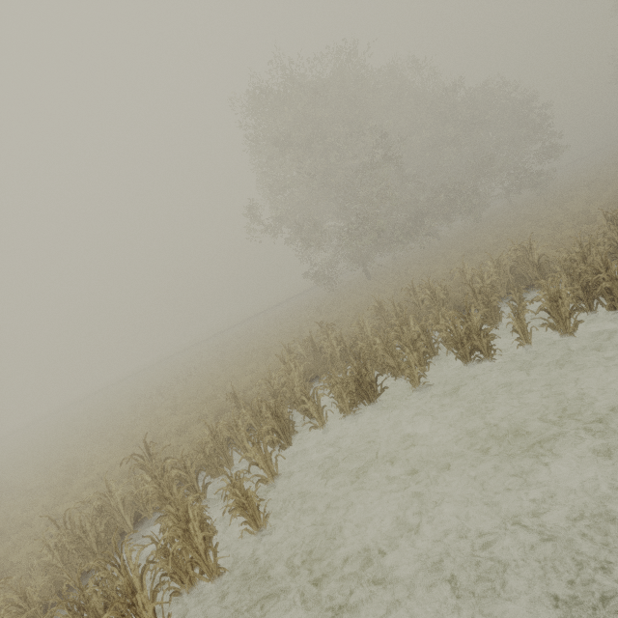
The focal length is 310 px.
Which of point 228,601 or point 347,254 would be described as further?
point 347,254

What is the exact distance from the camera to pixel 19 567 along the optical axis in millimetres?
8008

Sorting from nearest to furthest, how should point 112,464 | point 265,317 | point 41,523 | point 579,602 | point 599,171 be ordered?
point 579,602, point 41,523, point 112,464, point 599,171, point 265,317

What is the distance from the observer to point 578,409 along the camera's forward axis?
609 cm

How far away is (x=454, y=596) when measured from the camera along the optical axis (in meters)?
4.18

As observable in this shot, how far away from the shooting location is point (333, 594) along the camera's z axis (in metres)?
4.89

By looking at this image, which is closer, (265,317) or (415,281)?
(415,281)

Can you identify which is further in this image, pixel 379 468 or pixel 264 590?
pixel 379 468

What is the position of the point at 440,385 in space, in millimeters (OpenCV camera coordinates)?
(3739, 2178, 8766)

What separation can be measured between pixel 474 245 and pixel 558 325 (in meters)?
14.8

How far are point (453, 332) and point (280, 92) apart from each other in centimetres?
1851

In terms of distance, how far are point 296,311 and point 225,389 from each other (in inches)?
520

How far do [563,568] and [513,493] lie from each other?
1.21m

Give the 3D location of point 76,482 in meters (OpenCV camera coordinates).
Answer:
(-9.14, 6.82, 12.16)

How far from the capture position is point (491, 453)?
605 cm

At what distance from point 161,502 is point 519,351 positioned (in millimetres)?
9670

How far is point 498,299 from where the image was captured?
9539mm

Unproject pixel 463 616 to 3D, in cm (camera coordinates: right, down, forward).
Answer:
(196, 392, 394)

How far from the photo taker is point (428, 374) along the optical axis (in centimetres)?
902

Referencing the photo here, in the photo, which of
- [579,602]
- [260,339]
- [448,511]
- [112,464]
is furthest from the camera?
[260,339]

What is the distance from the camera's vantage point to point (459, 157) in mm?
29828

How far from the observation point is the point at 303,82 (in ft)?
66.8
